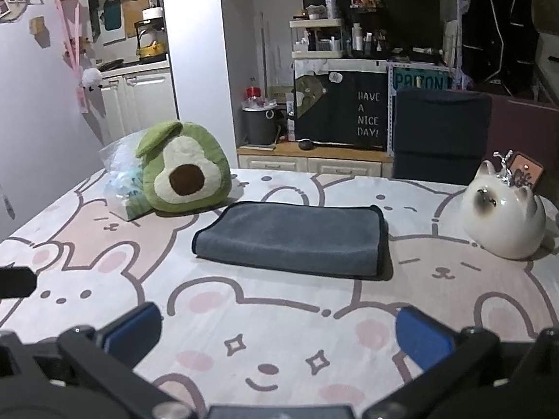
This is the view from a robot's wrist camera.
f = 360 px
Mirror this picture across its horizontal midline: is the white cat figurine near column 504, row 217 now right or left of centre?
right
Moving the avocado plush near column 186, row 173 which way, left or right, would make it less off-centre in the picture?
right
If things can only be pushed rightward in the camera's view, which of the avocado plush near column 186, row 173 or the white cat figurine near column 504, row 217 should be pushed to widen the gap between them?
the white cat figurine
